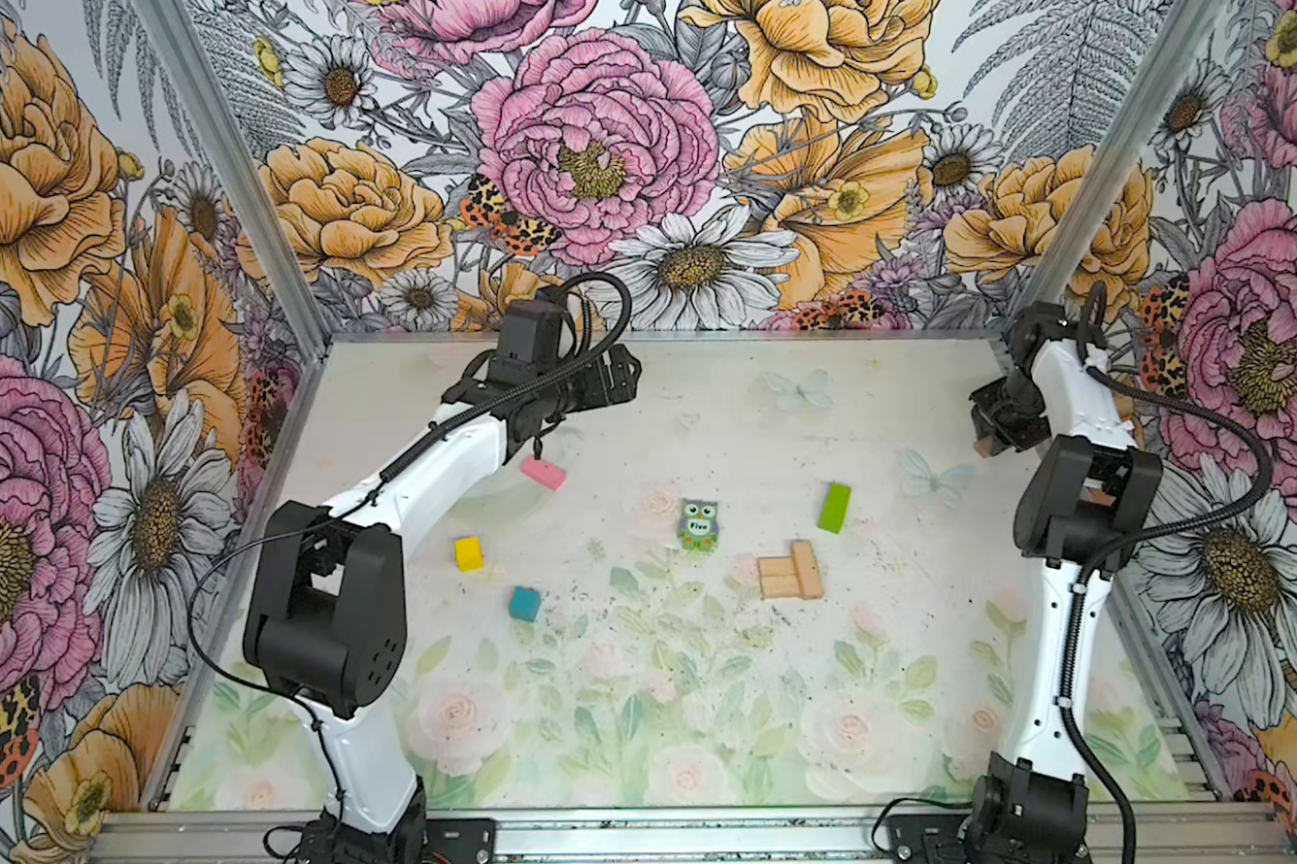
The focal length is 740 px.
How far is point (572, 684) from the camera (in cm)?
87.2
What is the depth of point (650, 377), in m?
1.191
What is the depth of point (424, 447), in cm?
59.6
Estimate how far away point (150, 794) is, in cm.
84.1
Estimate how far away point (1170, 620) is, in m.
0.939
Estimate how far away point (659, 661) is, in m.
0.885
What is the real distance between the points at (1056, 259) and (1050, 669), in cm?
69.6
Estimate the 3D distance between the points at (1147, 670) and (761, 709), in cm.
48.6
